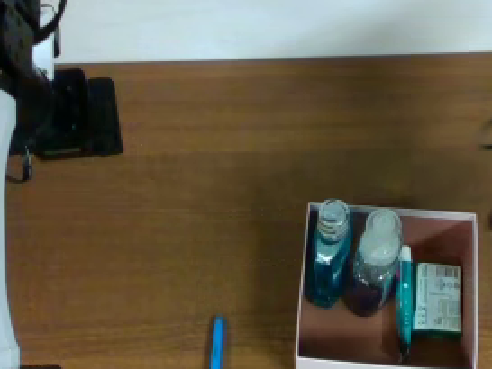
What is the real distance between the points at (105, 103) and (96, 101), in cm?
0.8
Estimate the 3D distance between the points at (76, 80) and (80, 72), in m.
0.007
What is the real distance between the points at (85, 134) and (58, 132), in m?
0.022
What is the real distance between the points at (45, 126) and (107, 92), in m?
0.078
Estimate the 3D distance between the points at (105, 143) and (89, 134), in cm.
2.3
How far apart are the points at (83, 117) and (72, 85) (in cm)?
2.8
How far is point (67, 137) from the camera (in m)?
0.663
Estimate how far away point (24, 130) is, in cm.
62.0
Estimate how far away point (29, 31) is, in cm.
53.5
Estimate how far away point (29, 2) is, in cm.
57.6
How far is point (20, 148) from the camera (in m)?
0.660
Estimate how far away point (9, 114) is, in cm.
51.6
